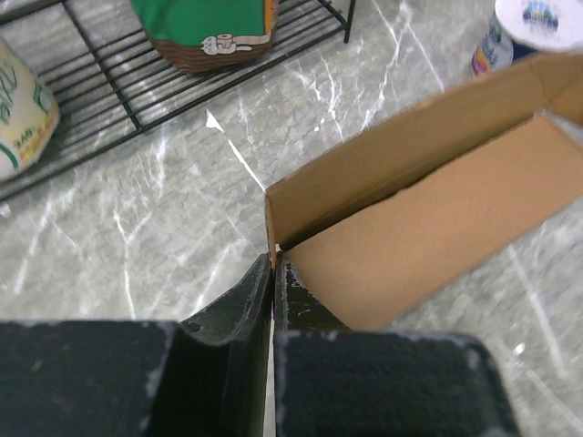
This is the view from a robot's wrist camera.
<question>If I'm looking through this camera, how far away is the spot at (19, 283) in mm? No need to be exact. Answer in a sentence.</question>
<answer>It's about 257 millimetres away.</answer>
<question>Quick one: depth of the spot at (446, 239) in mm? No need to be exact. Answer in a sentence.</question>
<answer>It's about 177 millimetres away.</answer>
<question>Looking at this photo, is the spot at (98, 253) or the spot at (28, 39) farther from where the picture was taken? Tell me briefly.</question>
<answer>the spot at (28, 39)</answer>
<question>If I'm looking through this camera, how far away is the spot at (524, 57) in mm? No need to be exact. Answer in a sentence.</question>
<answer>I'd estimate 275 millimetres.</answer>
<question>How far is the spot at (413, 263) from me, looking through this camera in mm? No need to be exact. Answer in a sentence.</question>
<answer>The depth is 173 millimetres.</answer>
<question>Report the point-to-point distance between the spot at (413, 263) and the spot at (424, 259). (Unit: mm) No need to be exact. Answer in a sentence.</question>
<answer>My estimate is 6 millimetres.</answer>
